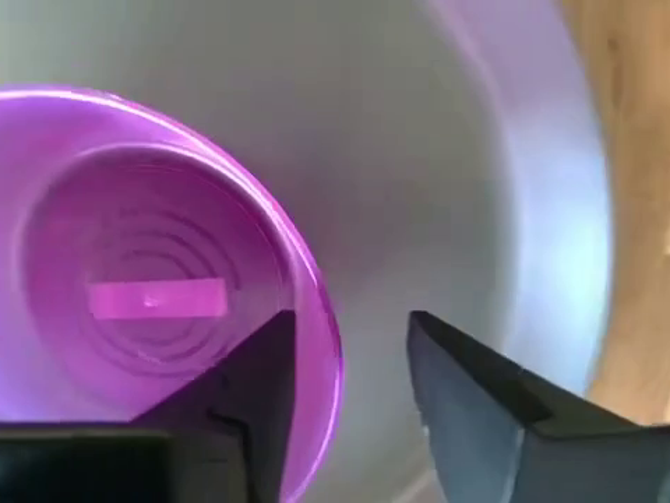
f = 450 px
| end effector approach offset of the round grey plate seen at (457, 166) | 41 mm. |
| forward gap from fingertips along the approach axis to the purple bowl seen at (136, 280) | 32 mm. |
| required lateral move for the purple bowl seen at (136, 280) | Left. |
| lateral correction for the round grey plate seen at (457, 166) | Right 31 mm. |
| Fingers up or down in cam image for the round grey plate seen at (457, 166) | Up. |
